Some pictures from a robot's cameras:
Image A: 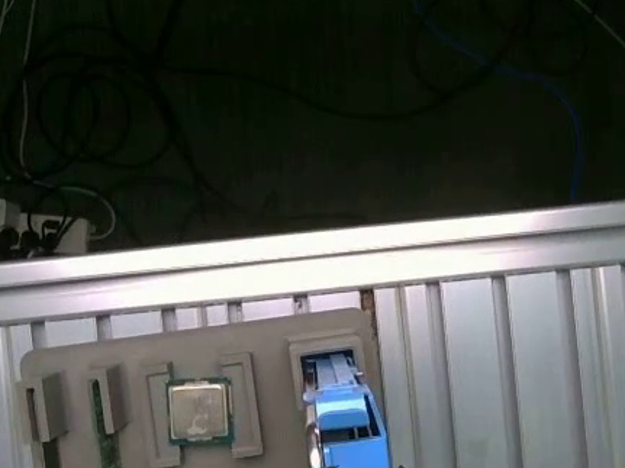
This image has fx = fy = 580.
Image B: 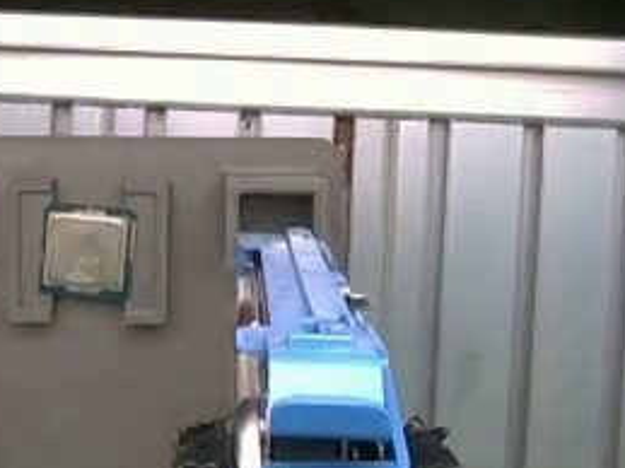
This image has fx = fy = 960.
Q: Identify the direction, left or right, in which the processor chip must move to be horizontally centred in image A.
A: right
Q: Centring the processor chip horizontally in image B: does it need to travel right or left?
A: right
